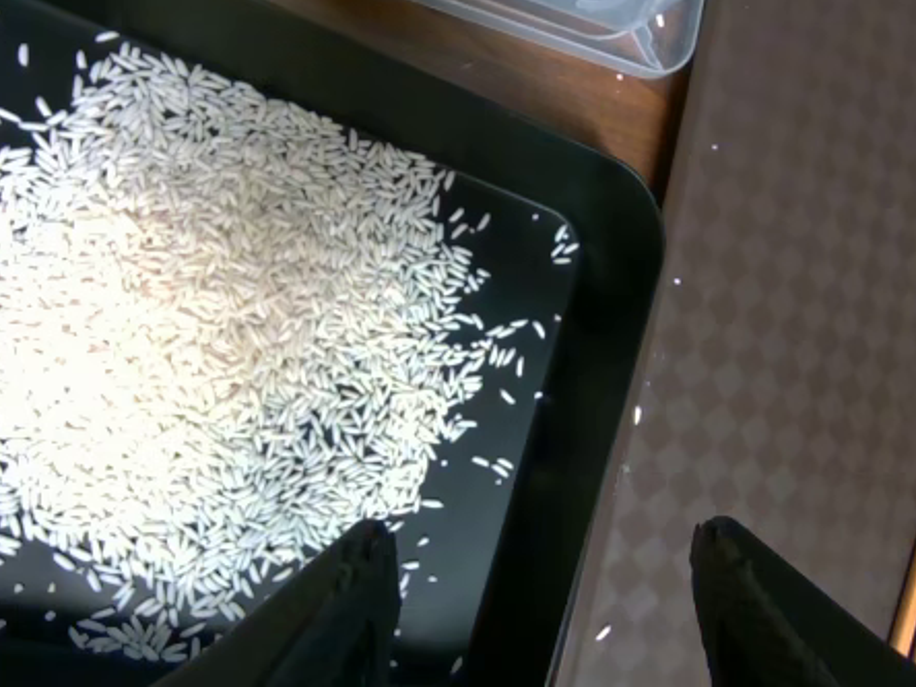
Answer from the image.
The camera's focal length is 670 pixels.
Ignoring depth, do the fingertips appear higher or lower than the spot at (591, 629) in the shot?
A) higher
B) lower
A
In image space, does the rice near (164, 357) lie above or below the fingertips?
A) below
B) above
B
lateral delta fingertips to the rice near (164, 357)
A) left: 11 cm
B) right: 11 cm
A
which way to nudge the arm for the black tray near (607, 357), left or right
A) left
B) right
B
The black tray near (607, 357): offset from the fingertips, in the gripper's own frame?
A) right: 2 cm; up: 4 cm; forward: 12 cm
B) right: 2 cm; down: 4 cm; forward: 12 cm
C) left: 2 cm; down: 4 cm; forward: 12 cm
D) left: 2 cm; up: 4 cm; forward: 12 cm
B
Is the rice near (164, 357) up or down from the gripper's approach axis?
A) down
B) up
A
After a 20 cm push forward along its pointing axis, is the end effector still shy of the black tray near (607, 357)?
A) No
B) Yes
A
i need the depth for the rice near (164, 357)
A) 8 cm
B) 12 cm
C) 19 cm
C
